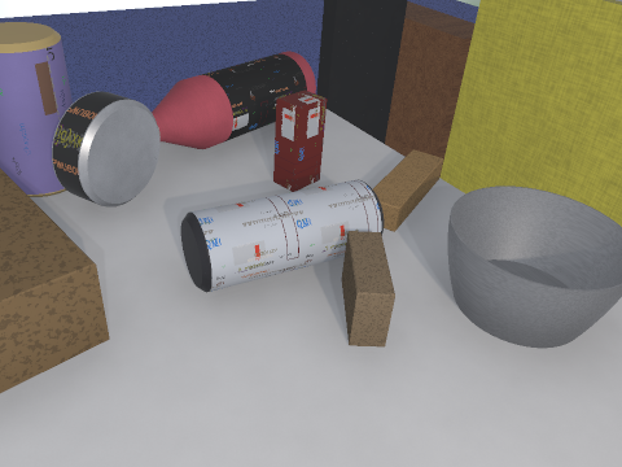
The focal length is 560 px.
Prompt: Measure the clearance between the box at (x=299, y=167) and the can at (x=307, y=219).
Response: approximately 6.0 centimetres

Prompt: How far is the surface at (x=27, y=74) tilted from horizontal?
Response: approximately 90°

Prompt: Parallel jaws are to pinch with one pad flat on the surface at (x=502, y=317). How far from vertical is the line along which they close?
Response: approximately 74°

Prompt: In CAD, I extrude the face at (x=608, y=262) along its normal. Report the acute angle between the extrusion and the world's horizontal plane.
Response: approximately 12°

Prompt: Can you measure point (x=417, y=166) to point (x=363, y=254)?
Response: approximately 17.6 centimetres

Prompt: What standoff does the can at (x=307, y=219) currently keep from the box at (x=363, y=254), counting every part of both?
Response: approximately 0.6 centimetres

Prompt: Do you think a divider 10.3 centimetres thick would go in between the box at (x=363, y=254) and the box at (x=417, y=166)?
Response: no

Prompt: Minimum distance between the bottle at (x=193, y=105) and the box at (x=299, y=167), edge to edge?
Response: approximately 6.6 centimetres

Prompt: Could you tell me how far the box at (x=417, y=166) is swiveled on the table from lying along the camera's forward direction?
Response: approximately 27°

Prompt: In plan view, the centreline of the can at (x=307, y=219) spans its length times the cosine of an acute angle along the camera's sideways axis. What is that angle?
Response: approximately 27°

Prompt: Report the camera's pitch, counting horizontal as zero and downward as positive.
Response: approximately 34°

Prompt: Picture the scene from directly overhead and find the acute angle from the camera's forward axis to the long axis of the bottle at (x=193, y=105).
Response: approximately 37°

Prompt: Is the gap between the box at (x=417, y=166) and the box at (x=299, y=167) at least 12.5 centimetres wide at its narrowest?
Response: no

